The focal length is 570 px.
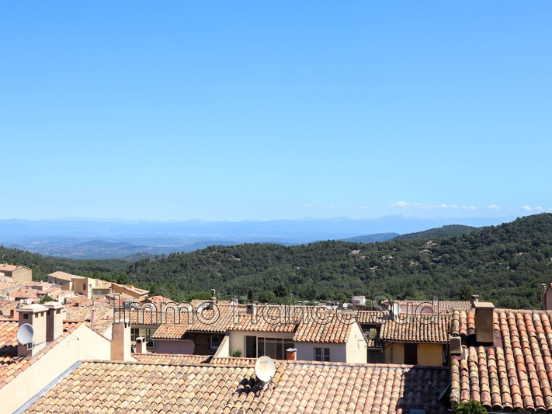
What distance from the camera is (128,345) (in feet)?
49.7

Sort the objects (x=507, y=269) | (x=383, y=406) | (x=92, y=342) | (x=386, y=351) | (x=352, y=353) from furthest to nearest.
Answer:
(x=507, y=269) > (x=386, y=351) > (x=352, y=353) > (x=92, y=342) > (x=383, y=406)

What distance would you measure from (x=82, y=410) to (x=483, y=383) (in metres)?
7.56

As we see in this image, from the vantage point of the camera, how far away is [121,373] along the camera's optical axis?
41.8ft

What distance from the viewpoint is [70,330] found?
1300cm

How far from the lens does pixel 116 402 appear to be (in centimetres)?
1154

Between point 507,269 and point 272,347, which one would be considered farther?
point 507,269

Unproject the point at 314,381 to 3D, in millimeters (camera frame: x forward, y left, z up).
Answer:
(12094, -807, -3707)

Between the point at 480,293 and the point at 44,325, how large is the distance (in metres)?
55.4

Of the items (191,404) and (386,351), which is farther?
(386,351)

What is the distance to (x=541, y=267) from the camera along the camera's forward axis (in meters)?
67.3

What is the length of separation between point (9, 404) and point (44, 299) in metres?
51.5

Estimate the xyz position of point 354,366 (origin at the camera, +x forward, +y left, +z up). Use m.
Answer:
(12.65, -1.74, -3.53)

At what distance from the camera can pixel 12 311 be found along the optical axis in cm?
1913

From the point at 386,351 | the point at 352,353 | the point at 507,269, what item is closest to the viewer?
the point at 352,353

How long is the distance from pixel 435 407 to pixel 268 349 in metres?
9.87

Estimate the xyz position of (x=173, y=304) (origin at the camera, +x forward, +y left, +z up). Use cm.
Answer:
(3562, 640, -607)

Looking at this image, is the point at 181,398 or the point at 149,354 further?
the point at 149,354

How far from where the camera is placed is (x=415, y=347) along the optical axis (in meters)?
23.6

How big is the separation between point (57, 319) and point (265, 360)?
4.62m

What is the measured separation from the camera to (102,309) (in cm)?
3312

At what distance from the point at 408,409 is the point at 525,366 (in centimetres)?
223

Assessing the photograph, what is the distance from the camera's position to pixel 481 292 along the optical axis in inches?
2422
